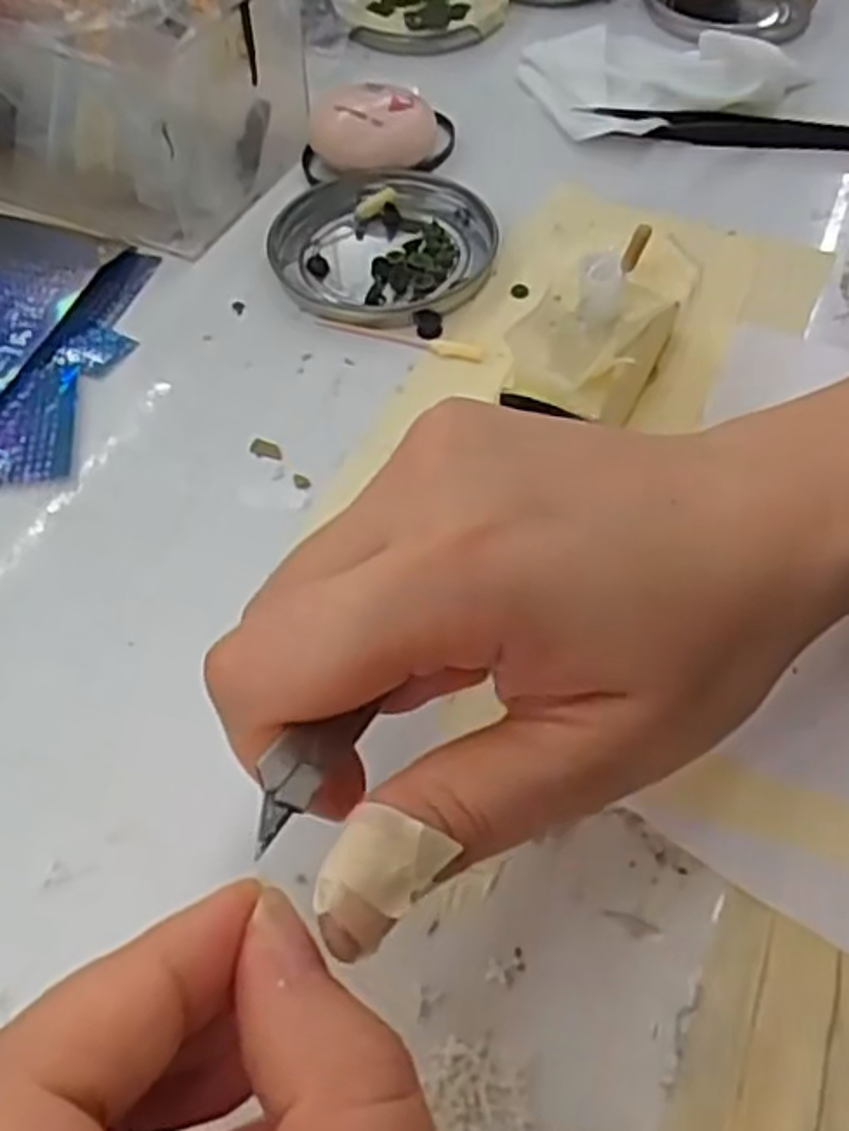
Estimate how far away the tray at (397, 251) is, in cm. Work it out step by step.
Edges: (266, 250), (497, 250)
True span ≈ 8.3 cm
Span in the image = 497 − 266 = 231 px
Focal length ≈ 1030 px
Distance from the camera = focal length × true span ÷ span in the image = 1030 × 8.3 ÷ 231 = 37.0 cm
